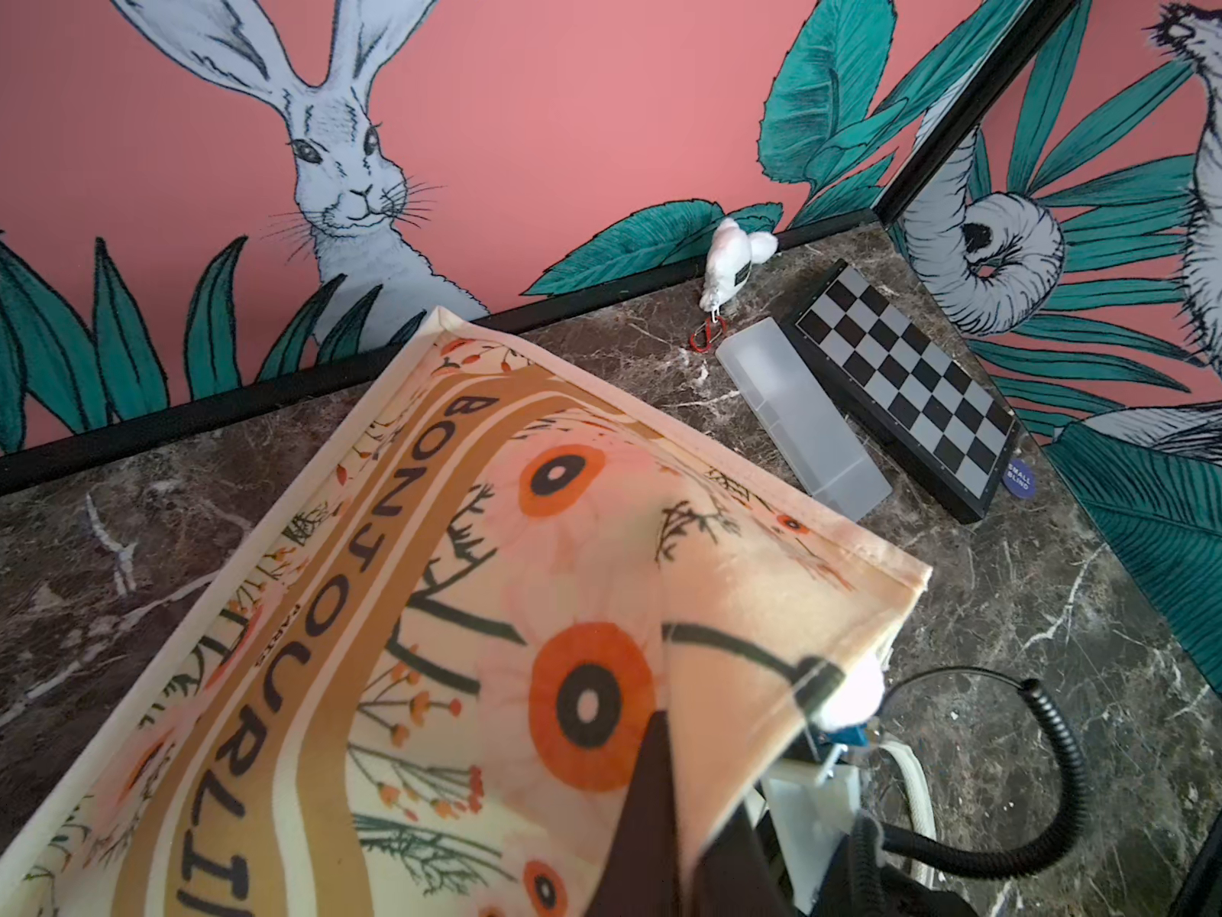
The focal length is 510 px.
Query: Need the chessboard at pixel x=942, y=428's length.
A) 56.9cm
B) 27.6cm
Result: B)
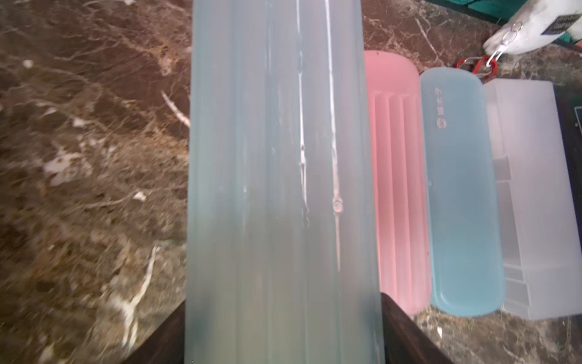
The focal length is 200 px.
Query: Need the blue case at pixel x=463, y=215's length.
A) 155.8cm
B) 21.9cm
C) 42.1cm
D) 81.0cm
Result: B)
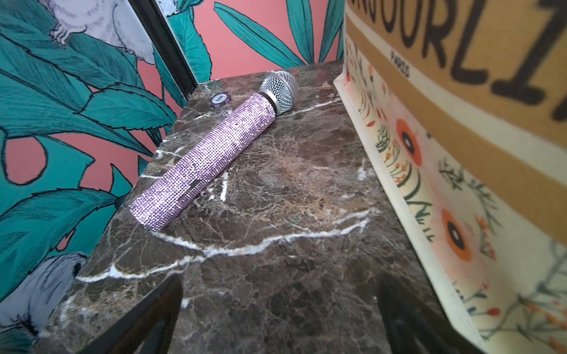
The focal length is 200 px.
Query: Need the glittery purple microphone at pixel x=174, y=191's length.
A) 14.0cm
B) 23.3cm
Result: B)
